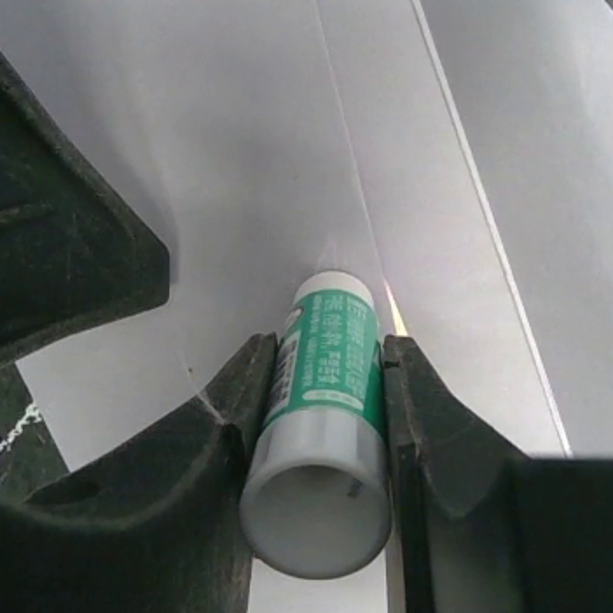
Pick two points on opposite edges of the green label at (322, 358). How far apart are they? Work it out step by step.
Real span ≈ 1.7 cm
Endpoints: (278, 354), (378, 365)
Span in pixels = √((378 − 278)² + (365 − 354)²) = 101 px
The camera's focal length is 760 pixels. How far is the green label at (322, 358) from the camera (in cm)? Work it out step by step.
Depth = focal length × real span ÷ span in pixels = 760 × 1.7 ÷ 101 = 12.8 cm
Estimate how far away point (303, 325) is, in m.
0.135
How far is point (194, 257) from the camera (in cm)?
16.4
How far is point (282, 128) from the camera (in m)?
0.158
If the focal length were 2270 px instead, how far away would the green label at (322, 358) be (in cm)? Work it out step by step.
Depth = focal length × real span ÷ span in pixels = 2270 × 1.7 ÷ 101 = 38.2 cm
